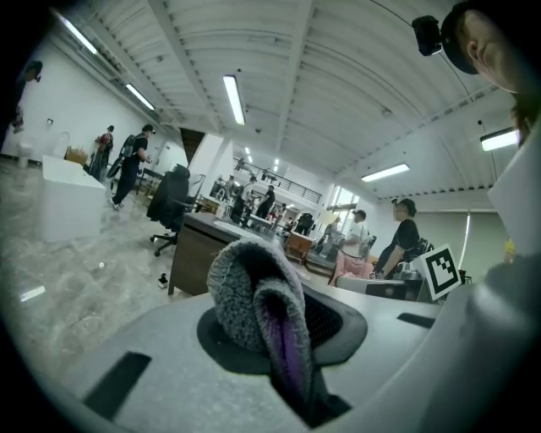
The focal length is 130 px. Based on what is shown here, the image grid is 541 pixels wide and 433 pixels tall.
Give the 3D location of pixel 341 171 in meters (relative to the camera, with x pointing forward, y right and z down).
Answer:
(3.364, 1.924, -1.340)

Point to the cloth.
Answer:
(258,304)

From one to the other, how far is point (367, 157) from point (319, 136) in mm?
1141

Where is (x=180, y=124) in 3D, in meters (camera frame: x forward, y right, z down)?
(3.225, -3.262, -3.185)

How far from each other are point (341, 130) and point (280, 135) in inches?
54.22

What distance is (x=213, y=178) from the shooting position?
11.344ft

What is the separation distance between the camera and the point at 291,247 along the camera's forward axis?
3.51 meters

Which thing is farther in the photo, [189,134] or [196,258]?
[189,134]

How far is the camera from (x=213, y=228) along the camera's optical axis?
0.86 m

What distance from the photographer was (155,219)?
4.236 feet

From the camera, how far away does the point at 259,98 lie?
6.290 ft

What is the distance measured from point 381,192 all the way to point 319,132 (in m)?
2.87

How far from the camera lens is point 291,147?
10.942 feet

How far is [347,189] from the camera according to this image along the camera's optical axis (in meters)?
3.81

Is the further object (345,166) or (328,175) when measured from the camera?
(328,175)

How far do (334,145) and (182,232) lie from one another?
10.252 feet

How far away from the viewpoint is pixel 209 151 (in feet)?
12.82

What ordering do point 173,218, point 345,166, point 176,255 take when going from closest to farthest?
1. point 176,255
2. point 173,218
3. point 345,166
